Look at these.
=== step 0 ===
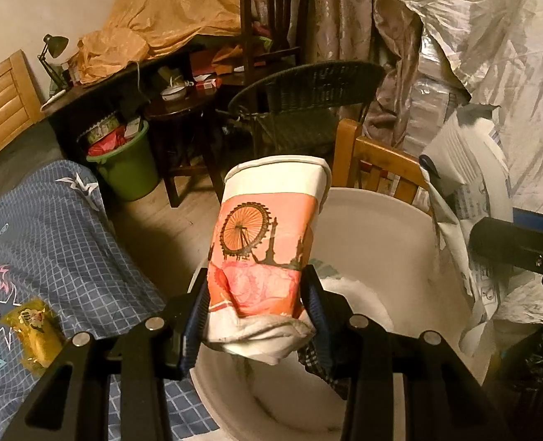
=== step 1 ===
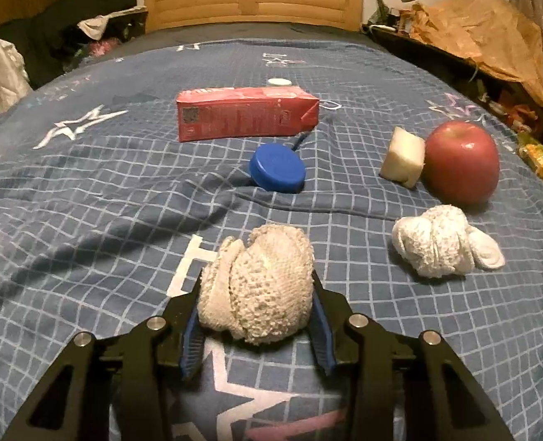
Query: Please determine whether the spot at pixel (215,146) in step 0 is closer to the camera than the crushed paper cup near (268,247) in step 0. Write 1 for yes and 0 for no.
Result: 0
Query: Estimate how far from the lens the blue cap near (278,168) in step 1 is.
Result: 17.0 cm
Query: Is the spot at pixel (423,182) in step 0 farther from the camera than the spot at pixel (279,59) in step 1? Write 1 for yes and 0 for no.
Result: 0
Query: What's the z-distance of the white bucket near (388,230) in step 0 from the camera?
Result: 25.5 cm
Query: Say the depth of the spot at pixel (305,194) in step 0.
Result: 10.3 cm
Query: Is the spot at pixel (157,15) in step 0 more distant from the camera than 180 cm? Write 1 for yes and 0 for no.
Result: 0
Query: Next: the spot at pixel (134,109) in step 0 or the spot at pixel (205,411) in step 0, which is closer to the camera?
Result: The spot at pixel (205,411) in step 0
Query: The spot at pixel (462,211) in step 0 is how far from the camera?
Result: 9.5 cm
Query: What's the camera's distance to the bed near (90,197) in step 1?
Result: 15.4 cm
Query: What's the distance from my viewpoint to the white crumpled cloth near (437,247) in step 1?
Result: 11.5 cm
